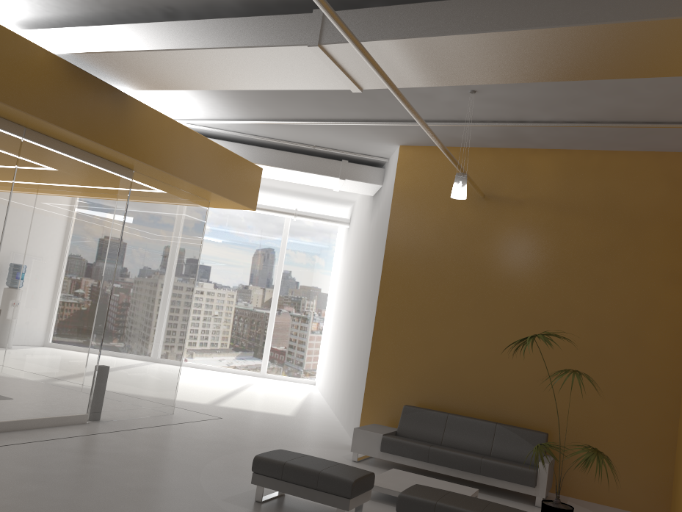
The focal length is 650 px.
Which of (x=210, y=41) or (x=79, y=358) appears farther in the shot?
(x=79, y=358)

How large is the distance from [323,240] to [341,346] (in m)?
5.26

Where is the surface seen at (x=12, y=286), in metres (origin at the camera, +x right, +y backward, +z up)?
(-3.56, -7.00, -0.33)

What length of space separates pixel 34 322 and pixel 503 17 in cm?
585

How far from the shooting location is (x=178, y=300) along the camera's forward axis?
9594mm

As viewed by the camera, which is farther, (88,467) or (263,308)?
(263,308)

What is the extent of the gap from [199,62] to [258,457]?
3.82 m

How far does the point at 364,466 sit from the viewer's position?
813cm

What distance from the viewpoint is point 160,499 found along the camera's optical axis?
18.3 feet

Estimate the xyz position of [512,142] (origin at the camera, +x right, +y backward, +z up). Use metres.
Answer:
(2.34, -8.95, 1.55)

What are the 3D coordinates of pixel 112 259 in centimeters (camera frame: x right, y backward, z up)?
(-293, -832, -5)

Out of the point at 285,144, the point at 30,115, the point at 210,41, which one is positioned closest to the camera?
the point at 210,41

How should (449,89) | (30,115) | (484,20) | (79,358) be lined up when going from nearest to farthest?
(484,20), (30,115), (449,89), (79,358)

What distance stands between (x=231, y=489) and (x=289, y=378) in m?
11.2

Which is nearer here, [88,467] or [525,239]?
[88,467]

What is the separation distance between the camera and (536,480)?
740cm

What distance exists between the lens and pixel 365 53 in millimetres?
4988

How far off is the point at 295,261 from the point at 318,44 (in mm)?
12314

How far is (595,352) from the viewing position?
8.35 m

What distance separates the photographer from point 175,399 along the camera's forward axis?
975 cm

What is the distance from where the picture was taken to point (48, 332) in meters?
7.49

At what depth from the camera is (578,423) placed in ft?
27.2

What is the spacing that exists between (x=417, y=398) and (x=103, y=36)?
19.9 feet
